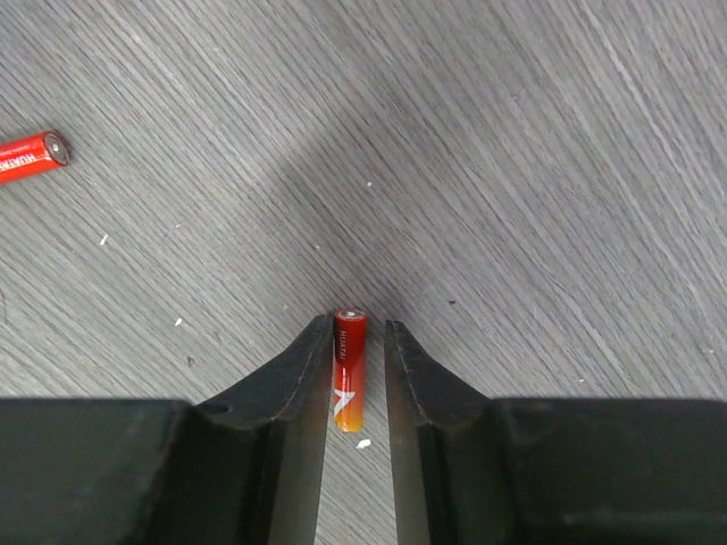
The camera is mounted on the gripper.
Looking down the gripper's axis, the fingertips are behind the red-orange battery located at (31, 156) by 2cm.
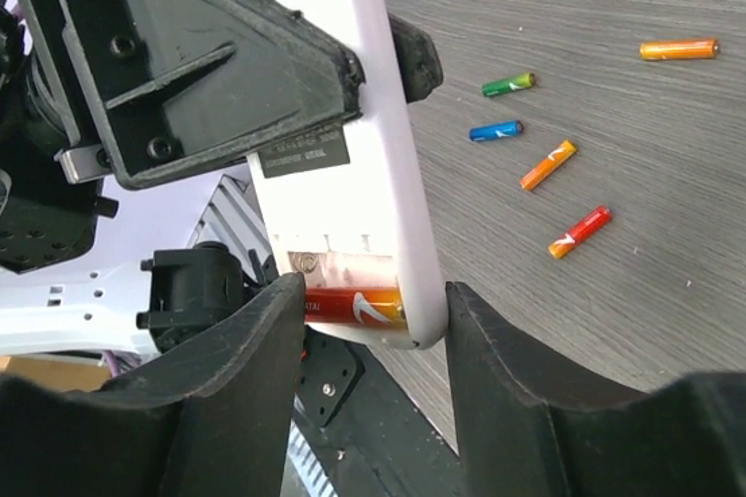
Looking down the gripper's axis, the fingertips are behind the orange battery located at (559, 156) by 18cm.
